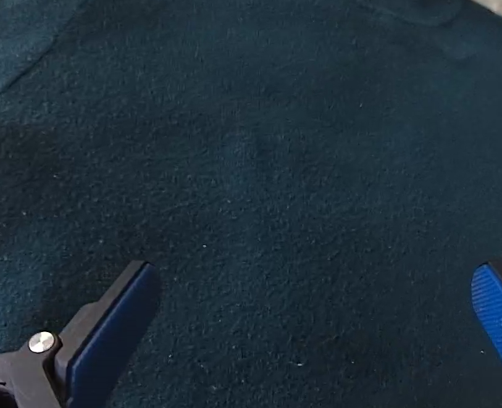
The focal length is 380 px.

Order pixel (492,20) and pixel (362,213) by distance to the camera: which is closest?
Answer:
Pixel (362,213)
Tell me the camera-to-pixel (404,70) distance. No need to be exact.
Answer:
20 centimetres
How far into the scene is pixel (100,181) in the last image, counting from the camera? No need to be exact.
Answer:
15 centimetres
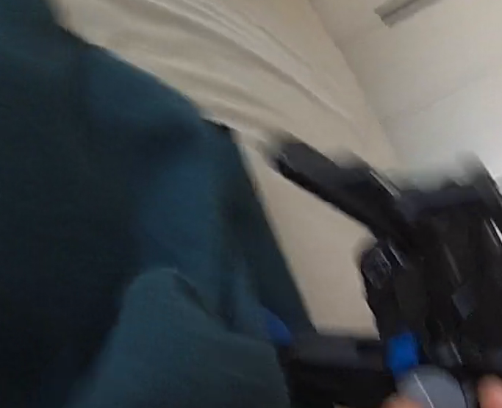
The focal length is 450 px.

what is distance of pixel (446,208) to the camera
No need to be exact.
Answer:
17 centimetres
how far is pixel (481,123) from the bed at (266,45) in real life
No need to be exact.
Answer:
131 centimetres
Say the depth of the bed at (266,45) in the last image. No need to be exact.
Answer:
61 centimetres
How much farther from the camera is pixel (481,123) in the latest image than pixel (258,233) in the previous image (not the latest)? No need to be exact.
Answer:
143 centimetres
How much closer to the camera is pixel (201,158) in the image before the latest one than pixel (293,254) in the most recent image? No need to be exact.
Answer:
20 centimetres
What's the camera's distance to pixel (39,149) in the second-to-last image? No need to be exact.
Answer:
15 centimetres
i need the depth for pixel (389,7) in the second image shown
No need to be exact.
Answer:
191 centimetres
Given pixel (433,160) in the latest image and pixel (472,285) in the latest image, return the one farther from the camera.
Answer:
Pixel (433,160) in the latest image
